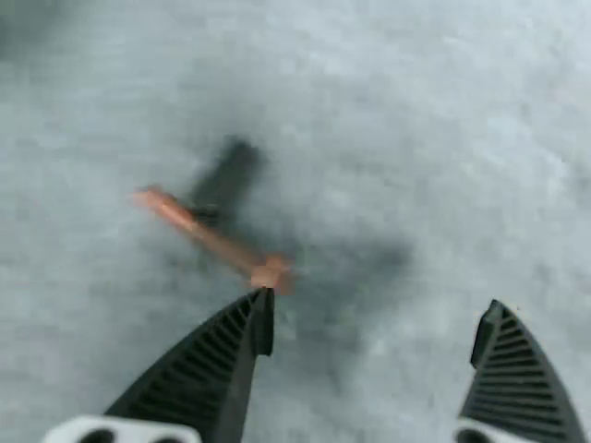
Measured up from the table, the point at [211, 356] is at 6.5 centimetres.
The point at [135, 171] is 0.0 centimetres above the table.
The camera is 16.7 centimetres above the table.
